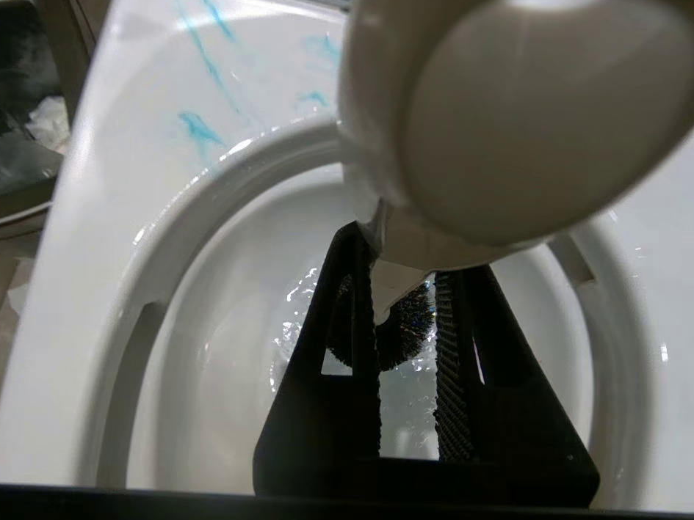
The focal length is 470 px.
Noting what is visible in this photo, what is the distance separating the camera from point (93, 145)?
250mm

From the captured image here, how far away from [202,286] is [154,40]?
0.153 meters

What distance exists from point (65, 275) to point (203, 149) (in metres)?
0.095

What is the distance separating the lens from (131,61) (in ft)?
0.838

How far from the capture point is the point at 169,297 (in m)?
0.297

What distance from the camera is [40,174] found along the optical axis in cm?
42.9

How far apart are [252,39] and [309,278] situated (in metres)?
0.192

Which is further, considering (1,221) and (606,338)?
(1,221)

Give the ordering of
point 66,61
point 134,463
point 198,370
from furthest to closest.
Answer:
1. point 66,61
2. point 198,370
3. point 134,463

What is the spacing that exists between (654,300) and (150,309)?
282mm

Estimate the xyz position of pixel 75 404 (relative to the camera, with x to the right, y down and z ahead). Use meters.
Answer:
(-0.135, 0.071, 0.233)

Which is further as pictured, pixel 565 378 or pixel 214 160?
pixel 565 378

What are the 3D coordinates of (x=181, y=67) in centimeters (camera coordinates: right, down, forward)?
(-9.0, -10.4, 25.5)

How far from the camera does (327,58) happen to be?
0.840 ft

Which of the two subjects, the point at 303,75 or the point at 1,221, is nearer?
the point at 303,75

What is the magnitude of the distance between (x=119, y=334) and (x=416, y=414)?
244mm

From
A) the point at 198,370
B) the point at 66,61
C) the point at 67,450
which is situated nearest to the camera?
the point at 67,450

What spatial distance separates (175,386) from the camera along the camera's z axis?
31.9 cm

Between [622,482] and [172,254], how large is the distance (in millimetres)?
280

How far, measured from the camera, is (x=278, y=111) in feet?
0.833

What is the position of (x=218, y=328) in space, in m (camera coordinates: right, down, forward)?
(-0.095, 0.050, 0.349)

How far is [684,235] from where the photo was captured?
0.249 meters

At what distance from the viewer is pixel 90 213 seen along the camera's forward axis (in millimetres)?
246
